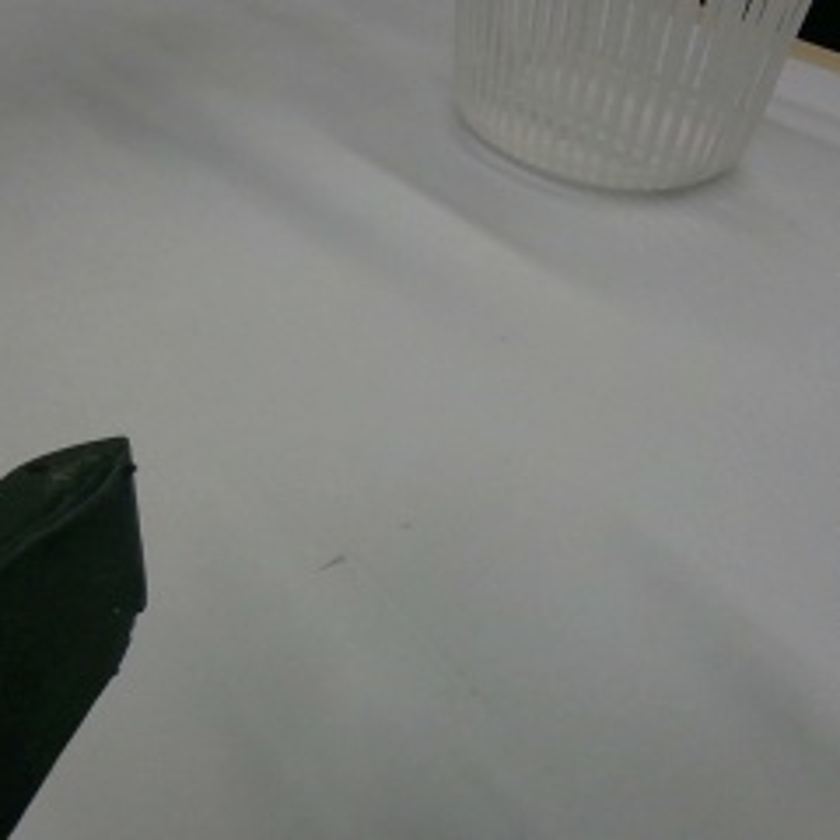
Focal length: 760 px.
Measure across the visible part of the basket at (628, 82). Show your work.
Real span ≈ 12.3 cm
Edge pixels: (453, 96), (771, 96)
Span in pixels = 771 - 453 = 318 px
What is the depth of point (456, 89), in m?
0.32
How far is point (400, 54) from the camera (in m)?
0.38
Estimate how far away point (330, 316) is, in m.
0.23
